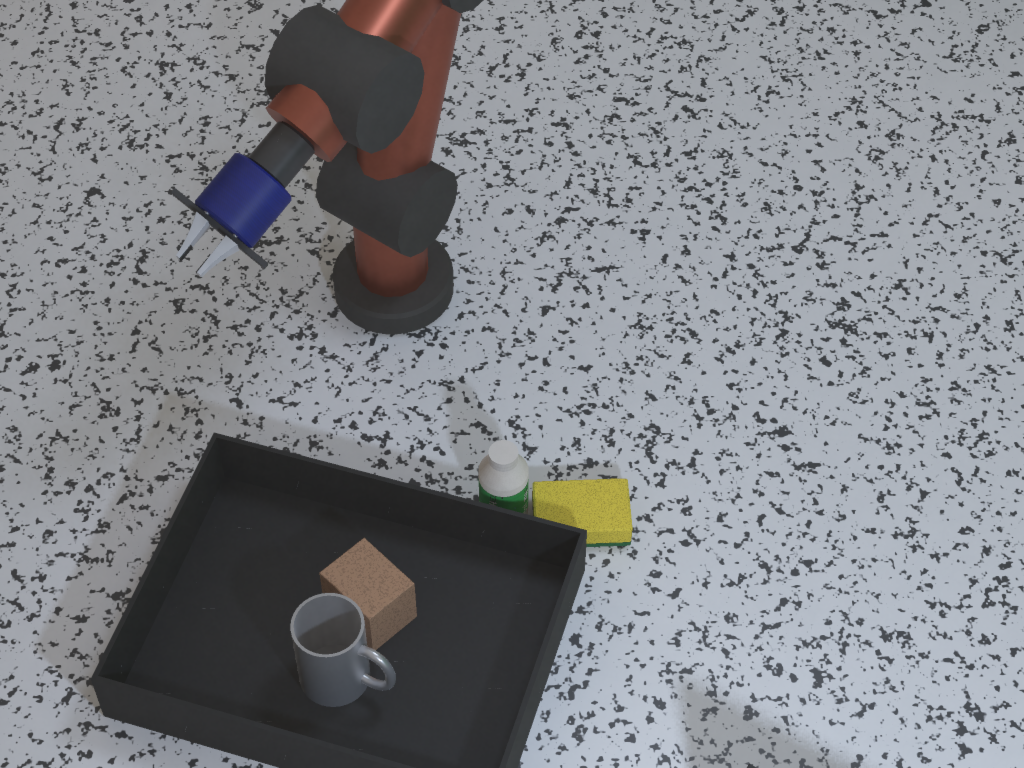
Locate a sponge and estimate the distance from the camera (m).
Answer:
(587,508), 2.023 m

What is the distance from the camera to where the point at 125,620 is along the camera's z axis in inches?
74.52

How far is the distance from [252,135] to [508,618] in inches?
29.29

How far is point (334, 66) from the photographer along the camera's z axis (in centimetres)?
182.6

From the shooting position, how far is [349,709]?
1916 millimetres

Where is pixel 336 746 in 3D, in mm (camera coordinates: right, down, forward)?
(-161, 334, 1812)

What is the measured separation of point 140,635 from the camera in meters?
1.945

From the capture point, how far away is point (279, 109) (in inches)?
72.39

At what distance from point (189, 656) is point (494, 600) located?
30.8cm

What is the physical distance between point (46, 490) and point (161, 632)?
223 millimetres

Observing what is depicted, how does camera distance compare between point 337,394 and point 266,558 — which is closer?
point 266,558

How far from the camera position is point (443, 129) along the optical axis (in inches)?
94.25

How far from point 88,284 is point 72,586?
0.402m

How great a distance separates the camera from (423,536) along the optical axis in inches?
80.16

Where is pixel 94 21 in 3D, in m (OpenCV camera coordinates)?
(-0.532, -0.462, 2.510)

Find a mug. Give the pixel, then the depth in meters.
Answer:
[332, 634], 1.938 meters

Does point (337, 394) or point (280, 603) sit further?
point (337, 394)

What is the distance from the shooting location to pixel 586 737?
6.236 feet

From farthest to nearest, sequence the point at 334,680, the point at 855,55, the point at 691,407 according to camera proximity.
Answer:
the point at 855,55 → the point at 691,407 → the point at 334,680
